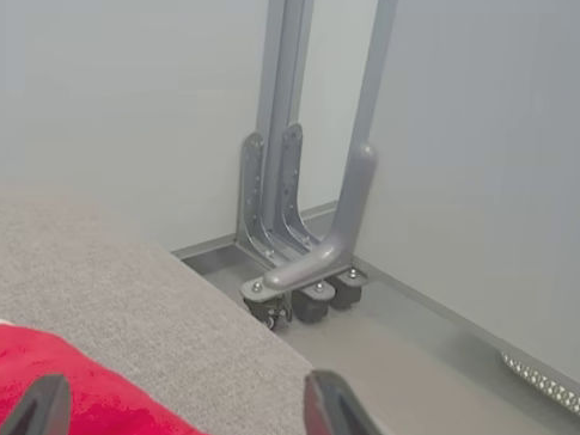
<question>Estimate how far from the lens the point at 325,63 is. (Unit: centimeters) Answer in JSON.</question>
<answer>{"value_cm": 89.1}</answer>
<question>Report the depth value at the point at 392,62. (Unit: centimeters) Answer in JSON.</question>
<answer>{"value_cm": 77.6}</answer>
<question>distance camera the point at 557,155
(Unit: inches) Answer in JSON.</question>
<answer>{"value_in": 25.8}</answer>
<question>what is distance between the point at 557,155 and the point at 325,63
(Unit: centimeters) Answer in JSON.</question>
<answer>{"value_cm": 35.3}</answer>
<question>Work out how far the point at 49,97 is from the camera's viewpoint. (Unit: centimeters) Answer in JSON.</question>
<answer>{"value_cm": 69.2}</answer>
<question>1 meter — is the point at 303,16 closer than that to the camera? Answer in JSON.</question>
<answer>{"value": true}</answer>
